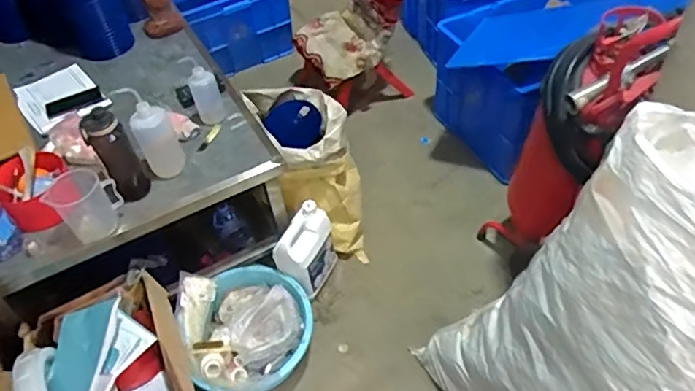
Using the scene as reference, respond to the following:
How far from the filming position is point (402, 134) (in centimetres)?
211.5

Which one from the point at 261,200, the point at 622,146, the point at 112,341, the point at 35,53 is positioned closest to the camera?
the point at 622,146

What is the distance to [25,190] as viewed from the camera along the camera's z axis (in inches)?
54.14

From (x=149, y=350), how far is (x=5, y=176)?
1.835 feet

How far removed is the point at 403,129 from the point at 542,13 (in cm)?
63.6

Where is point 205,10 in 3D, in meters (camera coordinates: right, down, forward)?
(-0.573, -0.747, 2.226)

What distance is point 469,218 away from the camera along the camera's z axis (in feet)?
5.900

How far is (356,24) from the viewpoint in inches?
85.12

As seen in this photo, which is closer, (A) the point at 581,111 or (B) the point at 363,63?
(A) the point at 581,111

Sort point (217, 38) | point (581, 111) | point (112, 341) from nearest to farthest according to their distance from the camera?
1. point (581, 111)
2. point (112, 341)
3. point (217, 38)

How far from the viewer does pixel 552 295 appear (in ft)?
3.314

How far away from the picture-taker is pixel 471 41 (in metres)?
1.865

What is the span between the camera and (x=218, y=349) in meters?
1.437

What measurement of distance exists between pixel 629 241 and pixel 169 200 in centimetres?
101.5

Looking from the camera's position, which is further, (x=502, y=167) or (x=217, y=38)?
(x=217, y=38)

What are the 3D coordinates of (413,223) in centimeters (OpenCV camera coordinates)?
(21.9, 9.3, 183.0)

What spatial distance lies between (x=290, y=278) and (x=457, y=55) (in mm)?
910

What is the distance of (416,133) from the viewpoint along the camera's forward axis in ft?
6.963

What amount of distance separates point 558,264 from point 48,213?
3.742 feet

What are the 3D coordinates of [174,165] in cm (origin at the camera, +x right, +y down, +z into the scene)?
(-47.5, -8.3, 151.1)

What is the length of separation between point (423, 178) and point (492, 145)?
0.263m

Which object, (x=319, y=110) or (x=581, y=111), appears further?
(x=319, y=110)

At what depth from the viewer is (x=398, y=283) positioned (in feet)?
5.583
